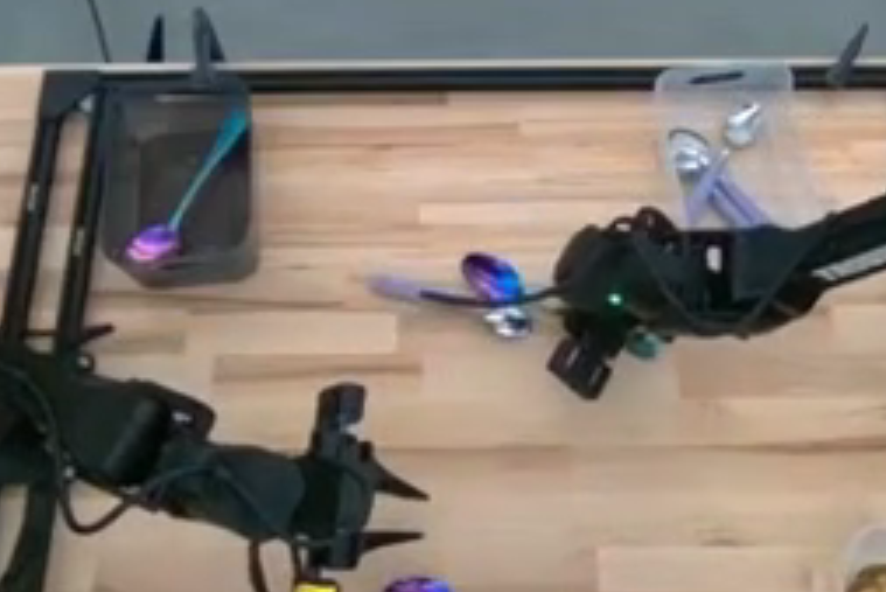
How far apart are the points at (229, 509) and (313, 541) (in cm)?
13.6
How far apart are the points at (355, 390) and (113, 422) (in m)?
0.184
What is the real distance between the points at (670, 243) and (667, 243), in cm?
0.4
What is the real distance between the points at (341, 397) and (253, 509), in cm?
14.9
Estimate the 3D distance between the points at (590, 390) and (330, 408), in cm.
23.6
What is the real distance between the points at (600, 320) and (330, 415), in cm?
26.6
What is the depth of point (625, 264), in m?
0.857
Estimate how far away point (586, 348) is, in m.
0.973
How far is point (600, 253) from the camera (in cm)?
88.2
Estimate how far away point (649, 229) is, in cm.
101.3
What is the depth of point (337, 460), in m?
0.793
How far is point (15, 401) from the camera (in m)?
0.726
